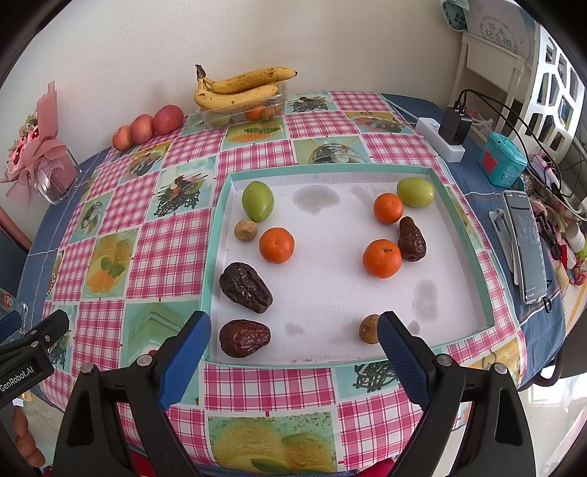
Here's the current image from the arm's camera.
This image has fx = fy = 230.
Operator: I need the width of the date located at (241, 284). Measure in millimetres.
Robot: roughly 34 mm
Operator: Estimate how far from the lens the white tray is. Measure in millimetres.
Robot: About 221 mm from the camera.
Operator: Quick check: how far is the green fruit located at (257, 196) from the date located at (241, 284) (millimetres)?
Robot: About 104 mm apart.
Operator: Compare the date located at (241, 284) with the green fruit located at (257, 196): which one is closer to the camera?
Robot: The nearer one is the date.
